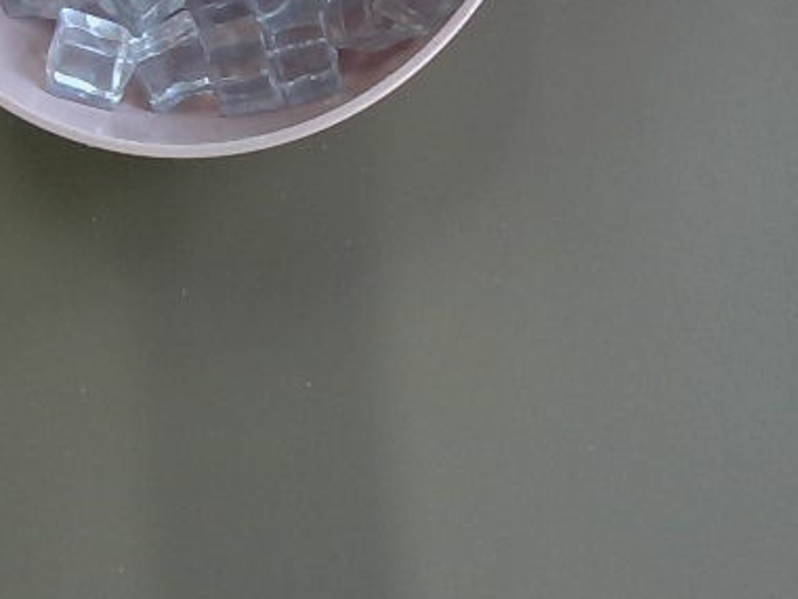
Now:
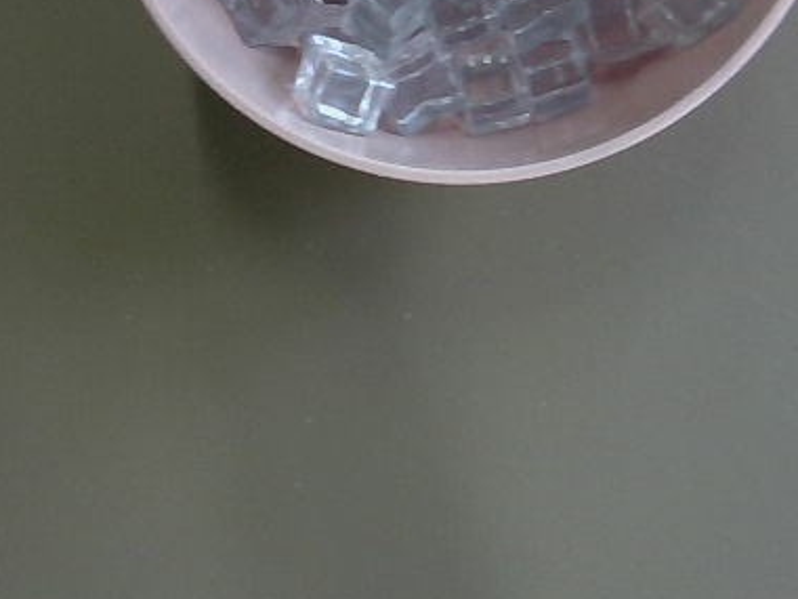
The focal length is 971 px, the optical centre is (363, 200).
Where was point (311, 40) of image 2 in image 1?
[61, 14]
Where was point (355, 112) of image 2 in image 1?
[107, 86]
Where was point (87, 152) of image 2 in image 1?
out of view
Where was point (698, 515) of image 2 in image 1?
[460, 503]
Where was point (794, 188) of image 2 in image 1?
[566, 185]
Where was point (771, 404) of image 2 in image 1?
[535, 397]
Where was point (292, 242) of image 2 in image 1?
[83, 217]
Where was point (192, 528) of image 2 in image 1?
out of view
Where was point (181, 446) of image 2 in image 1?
out of view
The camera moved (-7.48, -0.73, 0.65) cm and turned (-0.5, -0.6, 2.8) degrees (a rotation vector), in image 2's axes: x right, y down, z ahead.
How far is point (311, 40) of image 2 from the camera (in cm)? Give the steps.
In image 1: (61, 14)
Lens distortion: small
With the camera's turn undone = (61, 14) rotated by (0.5, 0.6, -2.8) degrees = (63, 21)
Shift in x = 63 - 311 = -248 px
Pixels from centre = 63 - 363 = -300 px
Depth = (focal length · move right - pixels from centre · move ahead) / shift = (971 · (-7.48) - (-300) · 0.65) / (-248) = (-7263.08 - (-195)) / (-248) = -7068.08 / (-248) = 28.5 cm
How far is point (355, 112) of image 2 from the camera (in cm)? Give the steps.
In image 1: (107, 86)
Lens distortion: small
With the camera's turn undone = (107, 86) rotated by (0.5, 0.6, -2.8) degrees = (112, 90)
Shift in x = 112 - 355 = -243 px
Pixels from centre = 112 - 363 = -251 px
Depth = (focal length · move right - pixels from centre · move ahead) / shift = (971 · (-7.48) - (-251) · 0.65) / (-243) = (-7263.08 - (-163.15)) / (-243) = -7099.93 / (-243) = 29.2 cm
